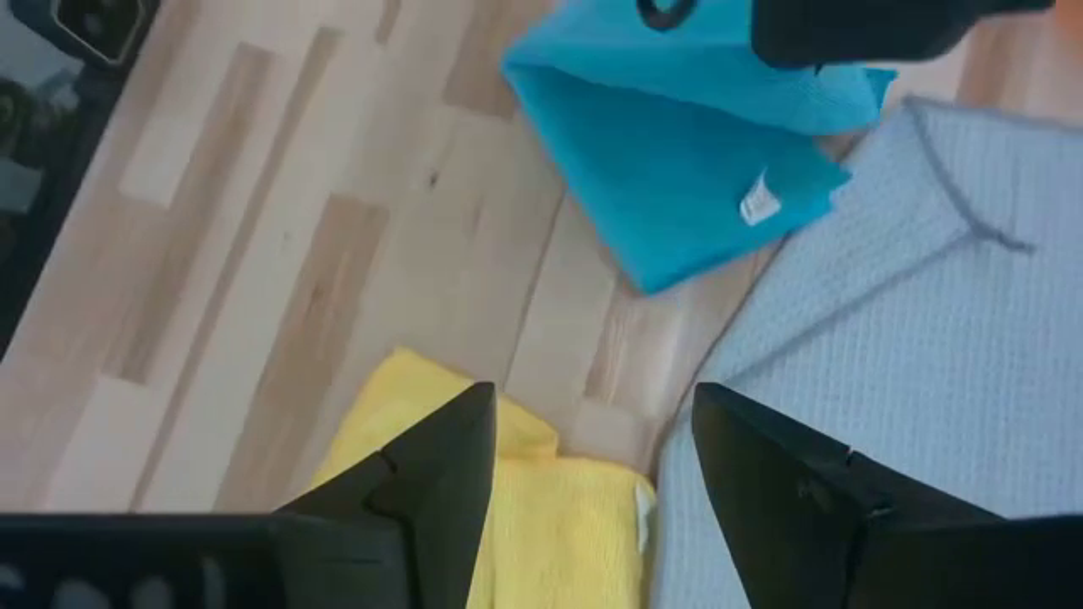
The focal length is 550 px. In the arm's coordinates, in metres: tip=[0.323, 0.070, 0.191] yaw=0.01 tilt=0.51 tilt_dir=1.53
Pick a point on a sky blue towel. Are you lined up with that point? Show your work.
Sky blue towel: pixel (667, 119)
Spot straight below the gripper: (551, 395)
Error right in the image ≈ 0.069 m
Error up in the image ≈ 0.166 m
Image right, in the arm's axes = (cos(yaw), sin(yaw)) = (cos(0.01), sin(0.01)) = (1.000, 0.010)
Image up, in the arm's axes = (-sin(yaw), cos(yaw)) = (-0.010, 1.000)
Move = error right × image right + error up × image up = 0.069 × (1.000, 0.010) + 0.166 × (-0.010, 1.000) = (0.067, 0.167) m
Goal = tip + move = (0.323, 0.070) + (0.067, 0.167) = (0.390, 0.237) m
Distance to move = √(0.067² + 0.167²) = 0.180 m
Lined up (within 0.02 m)? 0.180 ≥ 0.02, so no
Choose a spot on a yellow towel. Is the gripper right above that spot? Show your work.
Yellow towel: pixel (562, 548)
Spot straight below the gripper: (551, 395)
Error right in the image ≈ 0.005 m
Error up in the image ≈ -0.080 m
Image right, in the arm's axes = (cos(yaw), sin(yaw)) = (cos(0.01), sin(0.01)) = (1.000, 0.010)
Image up, in the arm's axes = (-sin(yaw), cos(yaw)) = (-0.010, 1.000)
Move = error right × image right + error up × image up = 0.005 × (1.000, 0.010) + (-0.080) × (-0.010, 1.000) = (0.006, -0.080) m
Goal = tip + move = (0.323, 0.070) + (0.006, -0.080) = (0.329, -0.010) m
Distance to move = √(0.006² + (-0.080)²) = 0.080 m
Lined up (within 0.02 m)? 0.080 ≥ 0.02, so no
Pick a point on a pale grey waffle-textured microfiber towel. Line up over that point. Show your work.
Pale grey waffle-textured microfiber towel: pixel (904, 339)
Spot straight below the gripper: (551, 395)
Error right in the image ≈ 0.207 m
Error up in the image ≈ 0.034 m
Image right, in the arm's axes = (cos(yaw), sin(yaw)) = (cos(0.01), sin(0.01)) = (1.000, 0.010)
Image up, in the arm's axes = (-sin(yaw), cos(yaw)) = (-0.010, 1.000)
Move = error right × image right + error up × image up = 0.207 × (1.000, 0.010) + 0.034 × (-0.010, 1.000) = (0.207, 0.036) m
Goal = tip + move = (0.323, 0.070) + (0.207, 0.036) = (0.530, 0.106) m
Distance to move = √(0.207² + 0.036²) = 0.210 m
Lined up before the move (within 0.02 m)? 0.210 ≥ 0.02, so no
